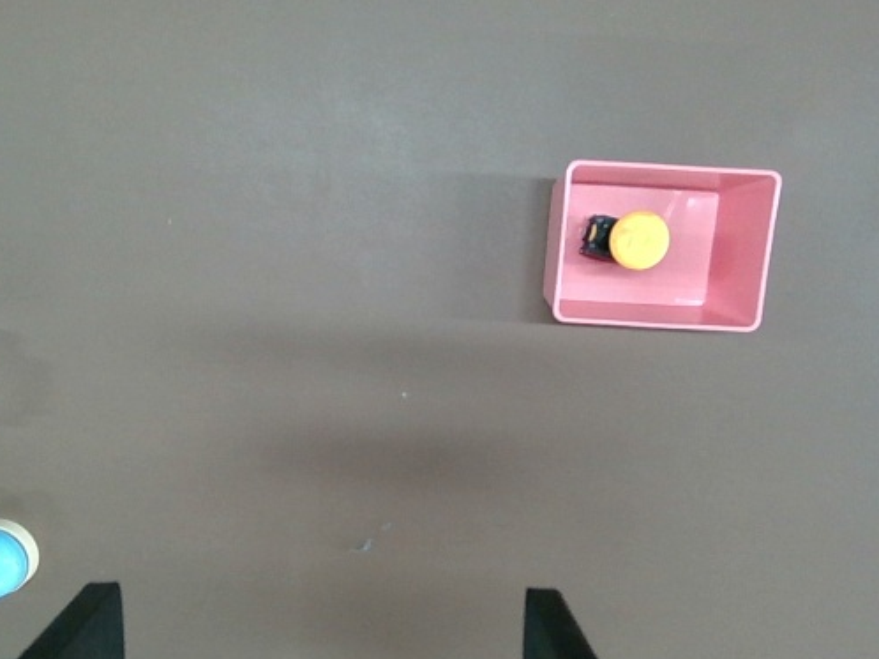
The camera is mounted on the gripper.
If this photo were flipped top-to-bottom, on which side of centre would the yellow button at (639, 237) be: right or left?
right
Which way must the camera pan, right or left, for the yellow button at (639, 237) to leave the frame without ever passing the middle?
left
